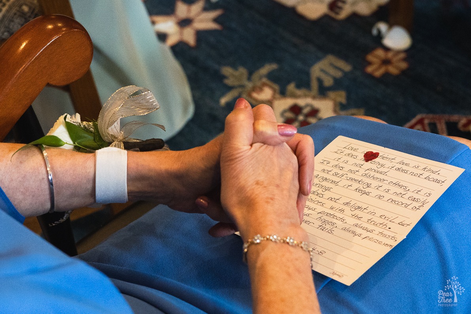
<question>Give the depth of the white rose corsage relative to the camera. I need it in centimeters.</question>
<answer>65.6 cm</answer>
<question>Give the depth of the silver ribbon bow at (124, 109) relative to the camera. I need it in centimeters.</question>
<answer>66.1 cm</answer>
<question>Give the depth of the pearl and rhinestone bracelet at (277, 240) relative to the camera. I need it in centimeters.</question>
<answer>55.5 cm</answer>
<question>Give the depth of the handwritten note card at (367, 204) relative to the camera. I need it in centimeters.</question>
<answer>63.4 cm</answer>
